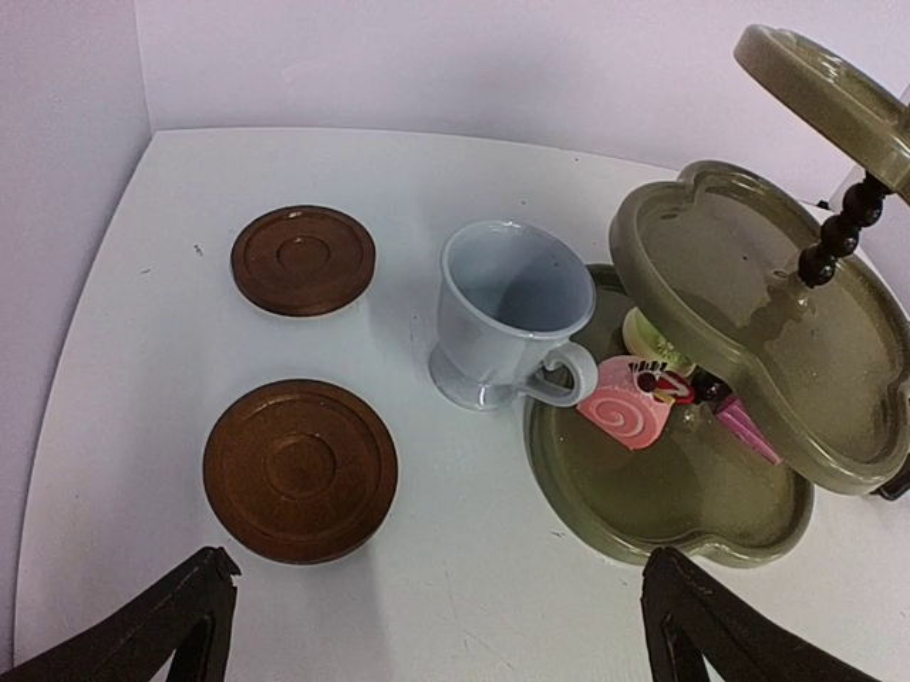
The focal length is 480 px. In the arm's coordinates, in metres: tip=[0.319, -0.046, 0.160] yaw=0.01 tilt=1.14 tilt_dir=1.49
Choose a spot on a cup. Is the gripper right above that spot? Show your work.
Cup: at (516, 291)
Where the gripper would land: (377, 630)
Gap right in the image ≈ 0.069 m
Gap up in the image ≈ 0.194 m
Image right, in the arm's axes = (cos(yaw), sin(yaw)) = (cos(0.01), sin(0.01)) = (1.000, 0.010)
Image up, in the arm's axes = (-sin(yaw), cos(yaw)) = (-0.010, 1.000)
Move = gap right × image right + gap up × image up = 0.069 × (1.000, 0.010) + 0.194 × (-0.010, 1.000) = (0.067, 0.195) m
New position = tip + move = (0.319, -0.046) + (0.067, 0.195) = (0.386, 0.149) m
Distance to move = √(0.067² + 0.195²) = 0.206 m
Lined up (within 0.02 m)? 0.206 ≥ 0.02, so no
